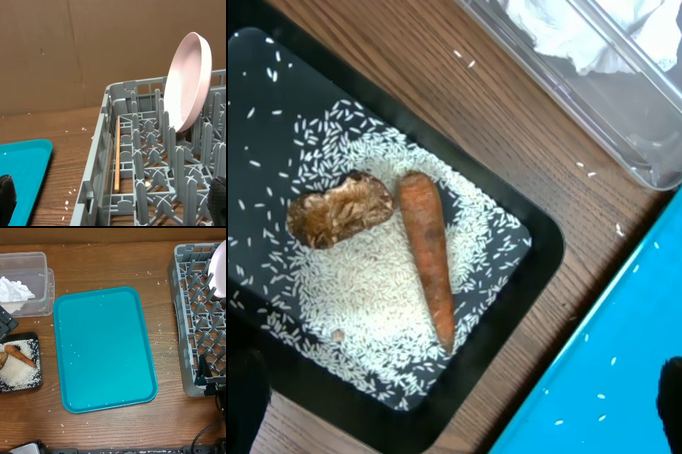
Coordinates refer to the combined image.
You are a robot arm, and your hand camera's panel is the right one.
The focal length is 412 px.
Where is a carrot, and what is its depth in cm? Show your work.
Location: (426, 252)
Edges: (411, 171), (453, 338)
Size in the image = √((453 - 411)² + (338 - 171)²) = 172 px
Actual size ≈ 11.6 cm
Distance = focal length × actual size / size in the image = 412 × 11.6 / 172 = 27.8 cm
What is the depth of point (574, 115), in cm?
29.9
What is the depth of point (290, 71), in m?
0.269
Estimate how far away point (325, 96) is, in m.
0.273
